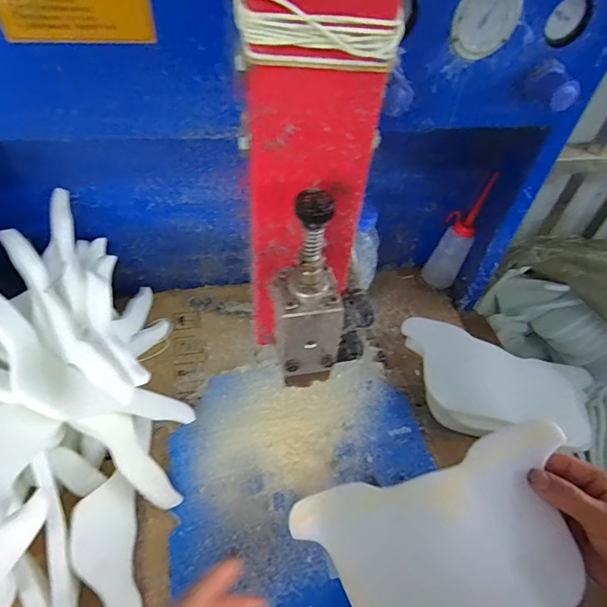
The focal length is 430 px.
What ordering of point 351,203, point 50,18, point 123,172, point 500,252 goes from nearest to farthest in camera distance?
point 351,203 → point 50,18 → point 123,172 → point 500,252

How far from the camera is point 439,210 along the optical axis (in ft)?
2.09

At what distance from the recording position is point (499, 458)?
37.8cm

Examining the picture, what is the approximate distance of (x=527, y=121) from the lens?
0.43 m

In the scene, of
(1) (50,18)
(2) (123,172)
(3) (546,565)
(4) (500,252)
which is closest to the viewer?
(1) (50,18)

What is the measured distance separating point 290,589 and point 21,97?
19.20 inches

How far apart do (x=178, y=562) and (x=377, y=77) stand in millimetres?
449

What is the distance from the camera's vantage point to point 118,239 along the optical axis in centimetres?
57.5

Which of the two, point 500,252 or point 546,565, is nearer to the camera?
point 546,565

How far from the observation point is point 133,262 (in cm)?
60.6

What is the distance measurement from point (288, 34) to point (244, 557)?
1.463 feet

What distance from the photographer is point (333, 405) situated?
0.54 m

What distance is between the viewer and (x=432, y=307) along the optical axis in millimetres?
662

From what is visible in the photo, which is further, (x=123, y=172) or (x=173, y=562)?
(x=123, y=172)

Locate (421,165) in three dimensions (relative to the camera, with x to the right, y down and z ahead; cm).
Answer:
(16.2, -18.9, 59.0)

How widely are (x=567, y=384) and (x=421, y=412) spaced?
0.723 feet

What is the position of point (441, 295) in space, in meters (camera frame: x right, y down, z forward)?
(0.219, -0.013, 0.682)

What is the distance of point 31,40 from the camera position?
0.31 meters

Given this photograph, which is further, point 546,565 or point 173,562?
point 173,562

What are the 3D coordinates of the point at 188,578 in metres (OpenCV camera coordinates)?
(-0.110, 0.263, 0.413)

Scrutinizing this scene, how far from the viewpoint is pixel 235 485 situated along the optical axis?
0.47 m

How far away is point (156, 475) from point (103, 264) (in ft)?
0.85

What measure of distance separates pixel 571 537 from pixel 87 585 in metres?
0.42
